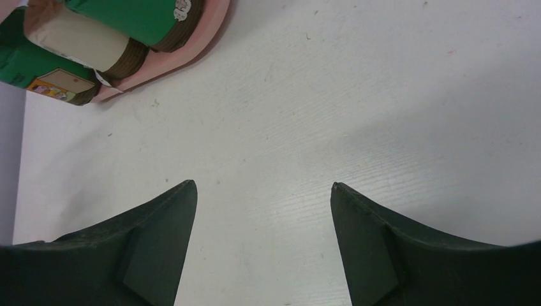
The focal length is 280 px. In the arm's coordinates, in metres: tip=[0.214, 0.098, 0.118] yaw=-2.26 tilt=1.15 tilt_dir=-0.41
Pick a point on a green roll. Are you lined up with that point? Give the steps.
Green roll: pixel (38, 71)
Going straight down, the gripper lands at: (335, 194)
Gap right in the picture ≈ -0.405 m
Gap up in the picture ≈ 0.185 m
Picture right, in the arm's axes = (cos(yaw), sin(yaw)) = (cos(-2.26), sin(-2.26)) = (-0.636, -0.772)
Picture up, in the arm's axes = (-sin(yaw), cos(yaw)) = (0.772, -0.636)
Move = gap right · picture right + gap up · picture up = -0.405 · (-0.636, -0.772) + 0.185 · (0.772, -0.636) = (0.400, 0.195) m
New position = tip + move = (0.214, 0.098) + (0.400, 0.195) = (0.614, 0.293) m
Length of the move = √(0.400² + 0.195²) = 0.445 m
Lined up (within 0.02 m)? 0.445 ≥ 0.02, so no
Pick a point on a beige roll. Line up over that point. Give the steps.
Beige roll: pixel (64, 32)
Going straight down, the gripper lands at: (335, 194)
Gap right in the picture ≈ -0.284 m
Gap up in the picture ≈ 0.196 m
Picture right, in the arm's axes = (cos(yaw), sin(yaw)) = (cos(-2.26), sin(-2.26)) = (-0.636, -0.772)
Picture up, in the arm's axes = (-sin(yaw), cos(yaw)) = (0.772, -0.636)
Move = gap right · picture right + gap up · picture up = -0.284 · (-0.636, -0.772) + 0.196 · (0.772, -0.636) = (0.332, 0.095) m
New position = tip + move = (0.214, 0.098) + (0.332, 0.095) = (0.546, 0.193) m
Length of the move = √(0.332² + 0.095²) = 0.345 m
Lined up before the move (within 0.02 m)? 0.345 ≥ 0.02, so no
